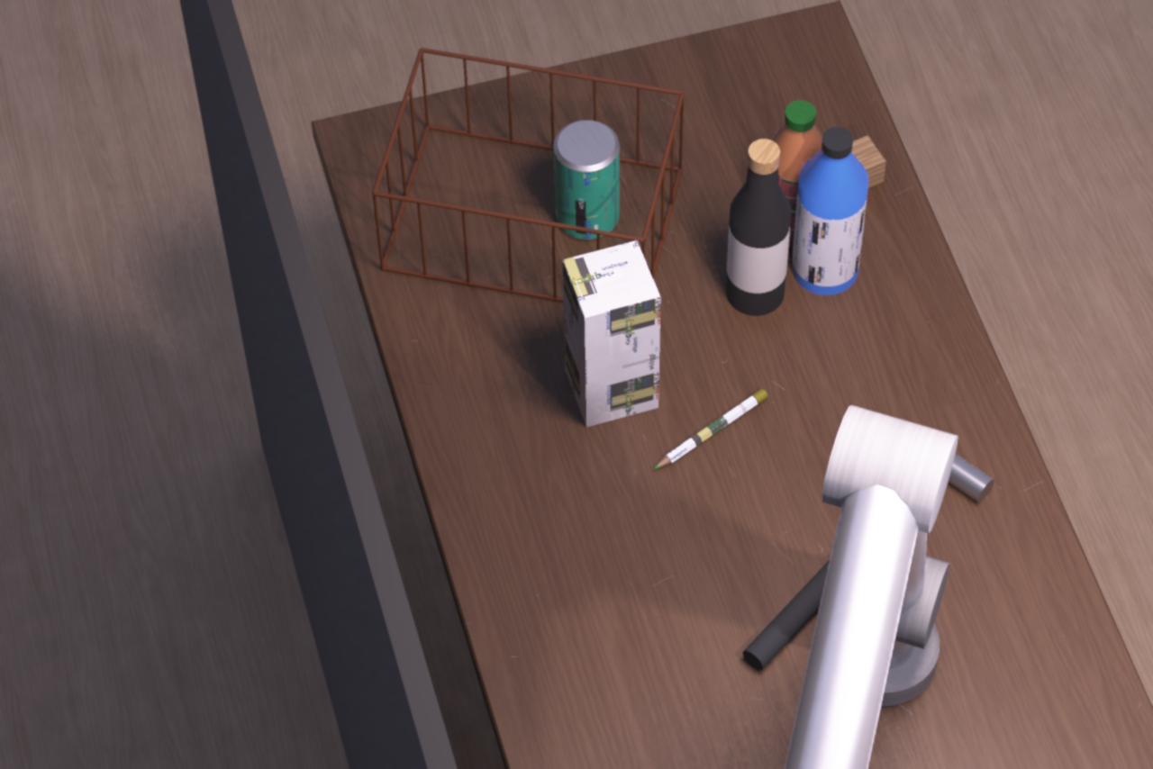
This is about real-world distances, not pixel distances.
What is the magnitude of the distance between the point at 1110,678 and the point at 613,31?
1515 mm

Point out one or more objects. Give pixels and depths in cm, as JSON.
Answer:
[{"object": "bottle", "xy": [758, 236], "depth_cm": 292.3}]

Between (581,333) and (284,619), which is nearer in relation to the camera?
(581,333)

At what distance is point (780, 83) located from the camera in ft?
10.51

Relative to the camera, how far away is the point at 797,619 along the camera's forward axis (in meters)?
2.81

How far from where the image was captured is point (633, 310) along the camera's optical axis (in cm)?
282.1

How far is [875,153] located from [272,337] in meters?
0.70

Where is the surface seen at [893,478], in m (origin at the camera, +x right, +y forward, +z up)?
(0.247, 2.337, -0.073)

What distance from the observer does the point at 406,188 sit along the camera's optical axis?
3.12 metres

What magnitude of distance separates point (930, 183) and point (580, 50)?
0.51 meters

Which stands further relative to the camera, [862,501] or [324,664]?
[324,664]

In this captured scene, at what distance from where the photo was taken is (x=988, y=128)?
3938 millimetres

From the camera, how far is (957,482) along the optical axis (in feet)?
9.52

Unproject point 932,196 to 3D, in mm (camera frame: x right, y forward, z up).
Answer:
(461, 3877, 243)

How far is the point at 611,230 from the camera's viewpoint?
3.09 meters

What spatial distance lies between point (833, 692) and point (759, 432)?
2.273 ft

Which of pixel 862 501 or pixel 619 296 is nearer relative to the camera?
pixel 862 501

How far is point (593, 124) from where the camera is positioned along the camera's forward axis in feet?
9.91
